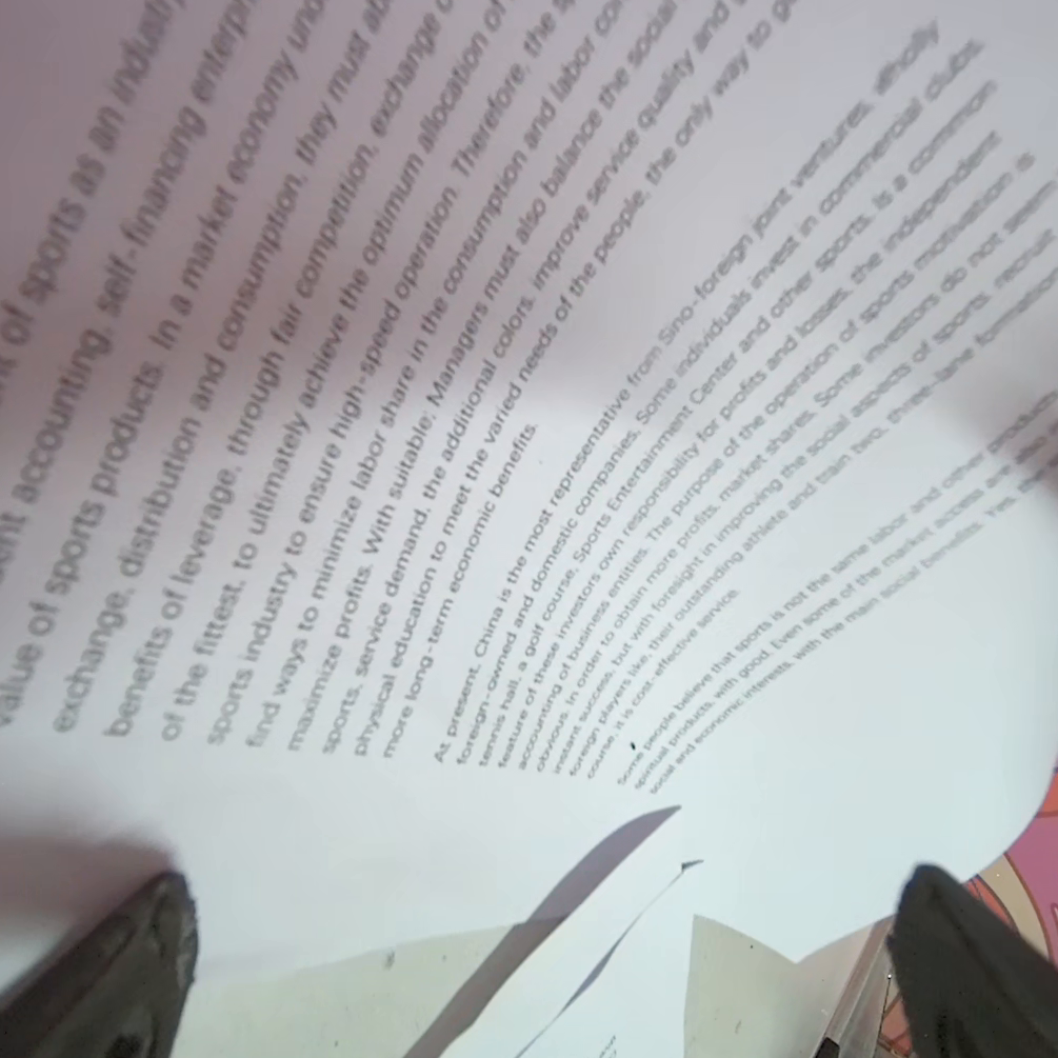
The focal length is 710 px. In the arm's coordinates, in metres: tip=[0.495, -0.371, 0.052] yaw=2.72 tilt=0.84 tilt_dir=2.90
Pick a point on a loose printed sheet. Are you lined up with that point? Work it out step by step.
Loose printed sheet: at (505, 386)
Where the gripper would land if lowered straight down: (360, 793)
Error right in the picture ≈ 0.029 m
Error up in the picture ≈ 0.060 m
Picture right, in the arm's axes = (cos(yaw), sin(yaw)) = (cos(2.72), sin(2.72)) = (-0.912, 0.409)
Picture up, in the arm's axes = (-sin(yaw), cos(yaw)) = (-0.409, -0.912)
Move = error right × picture right + error up × picture up = 0.029 × (-0.912, 0.409) + 0.060 × (-0.409, -0.912) = (-0.051, -0.043) m
Goal = tip + move = (0.495, -0.371) + (-0.051, -0.043) = (0.444, -0.414) m
Length of the move = √((-0.051)² + (-0.043)²) = 0.067 m
Lined up (within 0.02 m)? 0.067 ≥ 0.02, so no
